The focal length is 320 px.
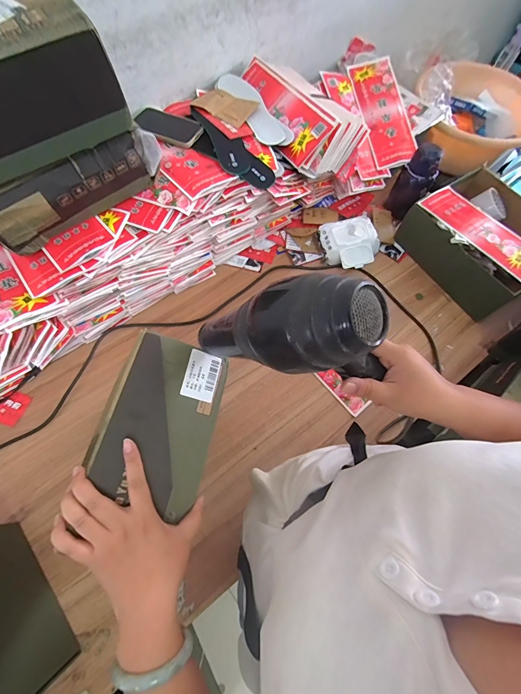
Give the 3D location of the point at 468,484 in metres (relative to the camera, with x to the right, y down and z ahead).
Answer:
(0.153, 0.102, 0.232)

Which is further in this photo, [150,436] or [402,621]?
[150,436]

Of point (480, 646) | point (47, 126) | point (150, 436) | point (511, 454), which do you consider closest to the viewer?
point (480, 646)

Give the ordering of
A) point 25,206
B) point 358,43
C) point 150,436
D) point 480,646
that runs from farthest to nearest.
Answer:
point 358,43 > point 25,206 > point 150,436 > point 480,646

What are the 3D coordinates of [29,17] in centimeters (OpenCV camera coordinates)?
(-29.8, -42.5, 40.6)

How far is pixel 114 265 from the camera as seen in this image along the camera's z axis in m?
0.619

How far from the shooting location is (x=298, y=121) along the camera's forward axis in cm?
72.4

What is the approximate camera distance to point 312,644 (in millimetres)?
196

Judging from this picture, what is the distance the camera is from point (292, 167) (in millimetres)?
747

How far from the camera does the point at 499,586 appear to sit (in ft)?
0.568

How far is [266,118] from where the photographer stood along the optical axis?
732mm

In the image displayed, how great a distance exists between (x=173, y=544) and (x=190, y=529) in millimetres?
25

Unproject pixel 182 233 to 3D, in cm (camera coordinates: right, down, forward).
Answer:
(-16.9, -24.5, 68.4)

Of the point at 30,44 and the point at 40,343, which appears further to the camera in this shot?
the point at 40,343

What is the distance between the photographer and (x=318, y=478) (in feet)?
1.323

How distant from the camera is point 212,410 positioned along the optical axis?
425 millimetres

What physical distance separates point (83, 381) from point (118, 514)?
0.487 meters

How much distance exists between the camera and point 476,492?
0.226m

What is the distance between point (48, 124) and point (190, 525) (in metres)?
0.565

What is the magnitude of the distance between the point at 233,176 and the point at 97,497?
0.616m

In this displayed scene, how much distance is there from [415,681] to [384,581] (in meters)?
0.046

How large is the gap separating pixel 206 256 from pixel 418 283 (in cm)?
58.1
